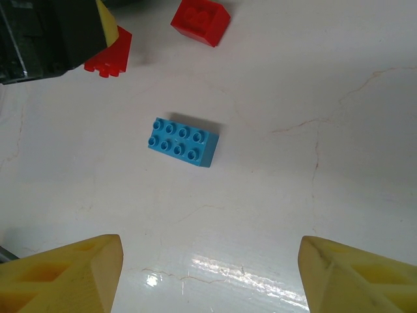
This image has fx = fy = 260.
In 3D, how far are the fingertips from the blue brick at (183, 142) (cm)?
14.9cm
